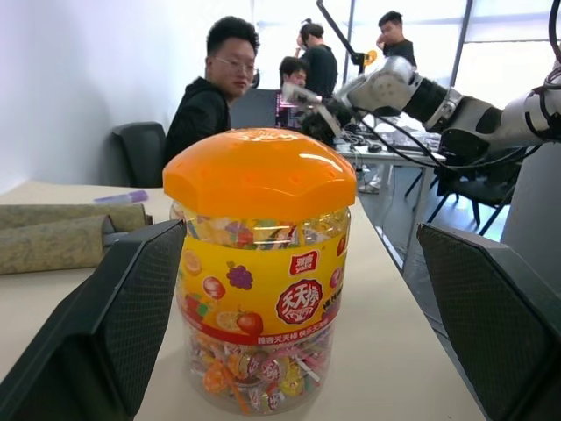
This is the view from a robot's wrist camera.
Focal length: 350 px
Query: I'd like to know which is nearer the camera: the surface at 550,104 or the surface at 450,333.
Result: The surface at 450,333
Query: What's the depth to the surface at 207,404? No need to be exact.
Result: Roughly 255 mm
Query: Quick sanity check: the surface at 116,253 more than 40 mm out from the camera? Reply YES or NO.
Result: YES
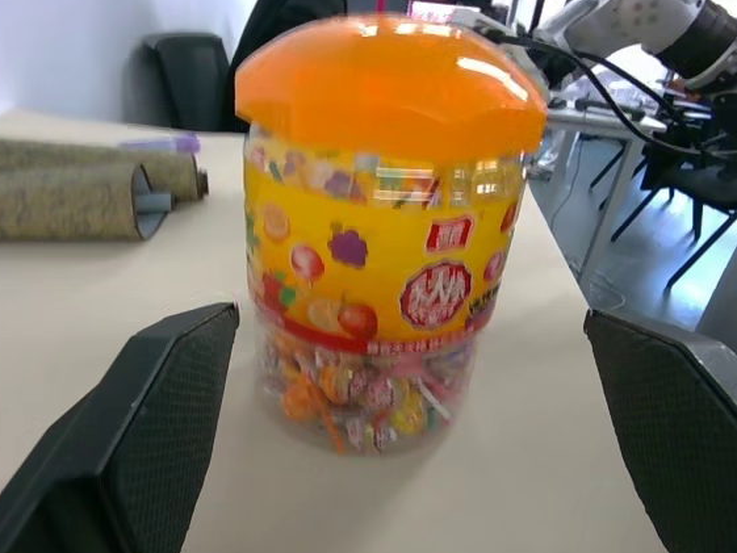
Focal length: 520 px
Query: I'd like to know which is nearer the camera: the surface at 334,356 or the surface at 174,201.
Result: The surface at 334,356
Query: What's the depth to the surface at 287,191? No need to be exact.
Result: Roughly 197 mm
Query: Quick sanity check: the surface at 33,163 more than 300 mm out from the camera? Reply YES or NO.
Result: YES
